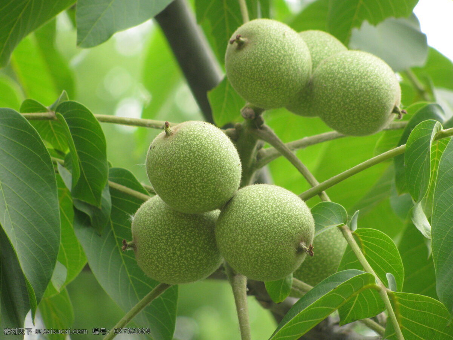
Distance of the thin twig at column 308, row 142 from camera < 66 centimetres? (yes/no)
yes
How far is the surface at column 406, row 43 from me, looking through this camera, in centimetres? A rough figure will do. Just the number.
48
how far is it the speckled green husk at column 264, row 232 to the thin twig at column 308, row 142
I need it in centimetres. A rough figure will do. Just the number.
10
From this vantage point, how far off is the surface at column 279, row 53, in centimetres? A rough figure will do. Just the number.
35
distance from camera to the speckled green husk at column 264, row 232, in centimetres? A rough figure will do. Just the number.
31
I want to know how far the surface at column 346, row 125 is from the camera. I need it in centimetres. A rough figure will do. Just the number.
36
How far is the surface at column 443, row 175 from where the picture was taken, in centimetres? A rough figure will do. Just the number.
30
